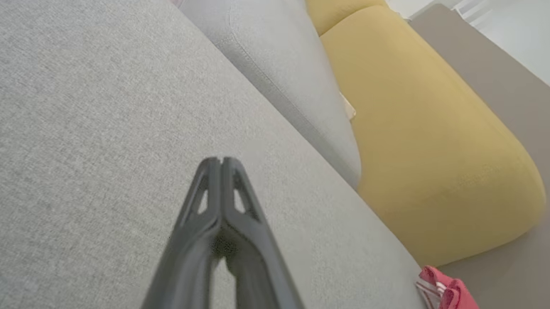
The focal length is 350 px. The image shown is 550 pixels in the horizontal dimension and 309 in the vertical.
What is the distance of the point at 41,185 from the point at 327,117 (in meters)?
0.737

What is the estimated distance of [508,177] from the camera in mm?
842

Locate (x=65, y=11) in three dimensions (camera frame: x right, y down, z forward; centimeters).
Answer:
(-14.8, -10.1, 22.0)

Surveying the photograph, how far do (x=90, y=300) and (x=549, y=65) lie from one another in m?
1.939

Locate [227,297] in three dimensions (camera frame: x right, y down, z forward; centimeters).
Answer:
(-3.1, 9.1, 22.3)

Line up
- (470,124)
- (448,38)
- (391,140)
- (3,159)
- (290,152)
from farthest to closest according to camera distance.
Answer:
(448,38), (391,140), (470,124), (290,152), (3,159)

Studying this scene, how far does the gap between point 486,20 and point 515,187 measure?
1.440 m

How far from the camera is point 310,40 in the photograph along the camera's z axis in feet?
3.747

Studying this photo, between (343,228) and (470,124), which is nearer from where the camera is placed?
(343,228)

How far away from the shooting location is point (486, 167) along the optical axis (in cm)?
84.4

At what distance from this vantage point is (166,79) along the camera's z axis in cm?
28.2

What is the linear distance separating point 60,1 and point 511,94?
4.682 feet

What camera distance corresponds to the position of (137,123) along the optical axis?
0.226m

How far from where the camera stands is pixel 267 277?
0.215ft

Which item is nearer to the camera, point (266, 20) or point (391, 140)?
point (266, 20)

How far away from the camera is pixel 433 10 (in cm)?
185.7

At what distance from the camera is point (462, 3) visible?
1.869m

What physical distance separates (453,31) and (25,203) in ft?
6.141

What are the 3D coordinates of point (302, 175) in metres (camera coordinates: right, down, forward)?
(0.031, 0.024, 0.422)

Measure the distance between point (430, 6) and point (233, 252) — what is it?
214.4cm

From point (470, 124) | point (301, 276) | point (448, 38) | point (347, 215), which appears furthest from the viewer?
point (448, 38)

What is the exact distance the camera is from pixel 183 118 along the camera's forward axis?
27.4 centimetres

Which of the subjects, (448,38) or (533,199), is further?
(448,38)
